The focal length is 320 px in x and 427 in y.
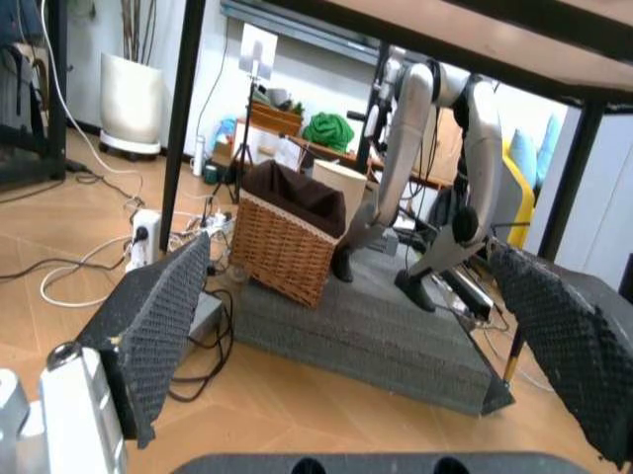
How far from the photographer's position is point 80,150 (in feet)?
6.77

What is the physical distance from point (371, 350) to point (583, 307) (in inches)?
34.39

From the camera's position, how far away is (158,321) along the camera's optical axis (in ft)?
0.28

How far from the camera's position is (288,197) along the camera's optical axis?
4.167ft

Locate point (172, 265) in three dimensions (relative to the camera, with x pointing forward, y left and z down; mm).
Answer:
(96, 43, 6)

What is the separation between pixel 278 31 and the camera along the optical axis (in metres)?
2.24

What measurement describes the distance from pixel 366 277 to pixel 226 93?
1.75m

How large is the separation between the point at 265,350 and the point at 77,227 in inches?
34.49

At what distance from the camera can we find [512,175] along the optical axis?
203.2cm

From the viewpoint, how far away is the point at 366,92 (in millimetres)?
2459

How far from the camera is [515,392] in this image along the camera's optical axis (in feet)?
3.60

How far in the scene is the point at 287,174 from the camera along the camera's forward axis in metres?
1.26

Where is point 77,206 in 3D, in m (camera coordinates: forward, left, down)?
(1.370, 1.021, -0.098)

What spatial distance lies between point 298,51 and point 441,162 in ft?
4.00

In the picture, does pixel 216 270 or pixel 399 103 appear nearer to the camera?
pixel 399 103

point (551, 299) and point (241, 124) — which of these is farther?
point (241, 124)

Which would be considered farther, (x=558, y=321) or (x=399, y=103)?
(x=399, y=103)

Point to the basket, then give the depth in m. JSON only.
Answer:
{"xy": [289, 231], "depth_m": 0.916}
